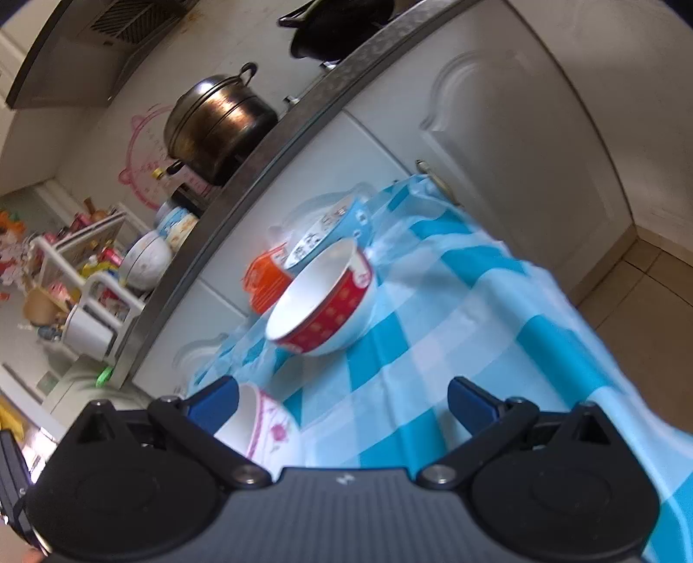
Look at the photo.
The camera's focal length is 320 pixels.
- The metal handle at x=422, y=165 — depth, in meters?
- approx. 0.470 meters
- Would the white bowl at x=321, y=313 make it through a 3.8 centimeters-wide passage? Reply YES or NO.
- NO
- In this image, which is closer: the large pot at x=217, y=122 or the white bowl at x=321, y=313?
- the white bowl
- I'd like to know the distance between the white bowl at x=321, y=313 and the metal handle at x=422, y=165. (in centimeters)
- approx. 36.4 centimeters
